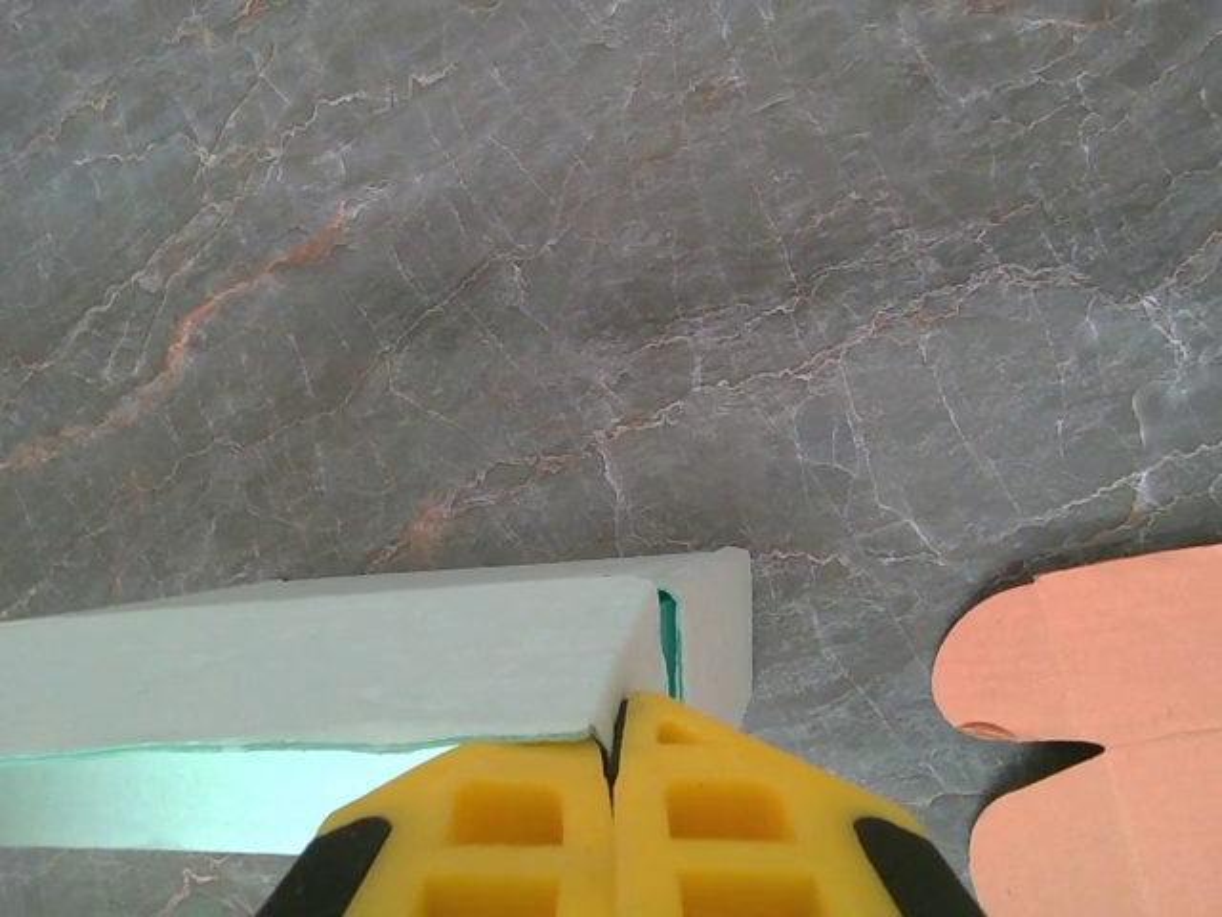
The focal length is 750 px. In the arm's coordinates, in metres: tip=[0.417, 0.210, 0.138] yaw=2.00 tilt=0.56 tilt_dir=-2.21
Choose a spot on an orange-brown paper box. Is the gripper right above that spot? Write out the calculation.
Orange-brown paper box: at (1100, 654)
Where the gripper would land: (733, 602)
Error right in the picture ≈ 0.085 m
Error up in the picture ≈ -0.009 m
Picture right, in the arm's axes = (cos(yaw), sin(yaw)) = (cos(2.00), sin(2.00)) = (-0.416, 0.909)
Picture up, in the arm's axes = (-sin(yaw), cos(yaw)) = (-0.909, -0.416)
Move = error right × picture right + error up × picture up = 0.085 × (-0.416, 0.909) + (-0.009) × (-0.909, -0.416) = (-0.027, 0.081) m
Target = tip + move = (0.417, 0.210) + (-0.027, 0.081) = (0.390, 0.291) m
Distance to move = √((-0.027)² + 0.081²) = 0.085 m
Lined up (within 0.02 m)? 0.085 ≥ 0.02, so no
